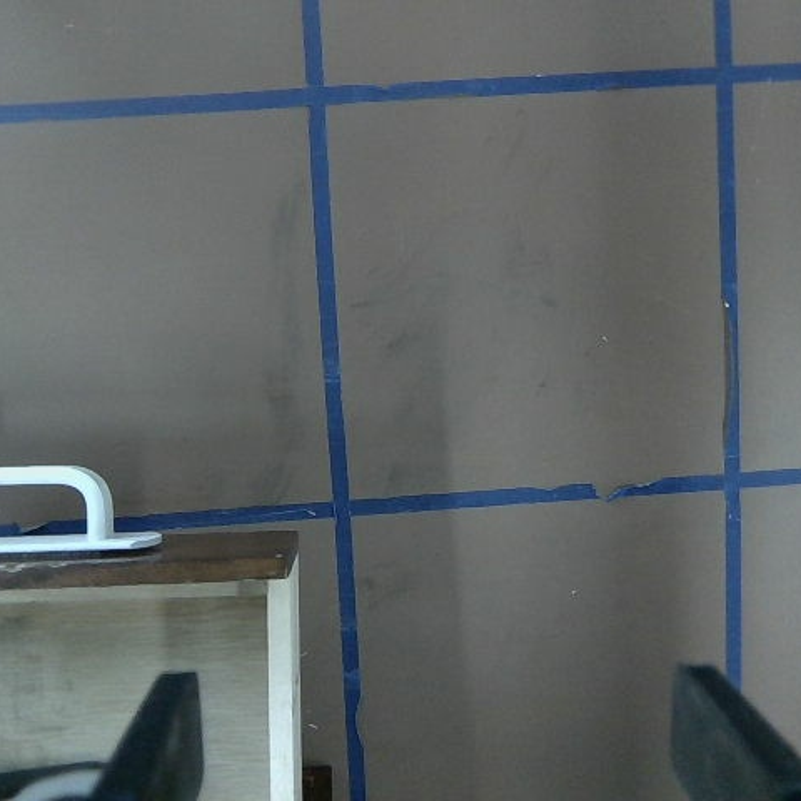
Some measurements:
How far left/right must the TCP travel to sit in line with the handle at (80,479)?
13.1 centimeters to the left
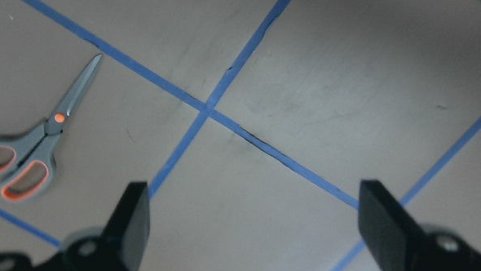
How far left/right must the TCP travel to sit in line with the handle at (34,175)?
21.3 centimeters to the left
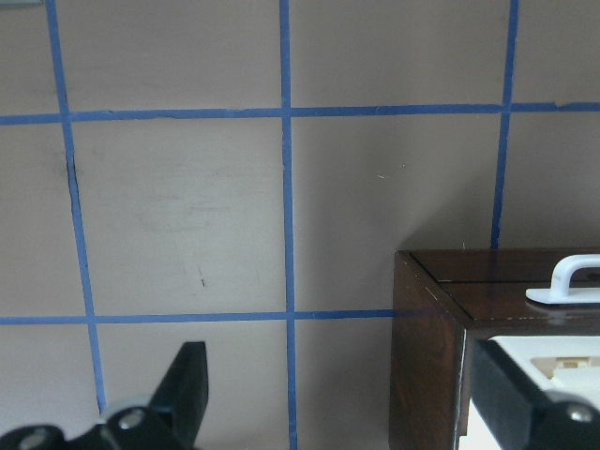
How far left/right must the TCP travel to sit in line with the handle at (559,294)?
20.5 centimeters to the right
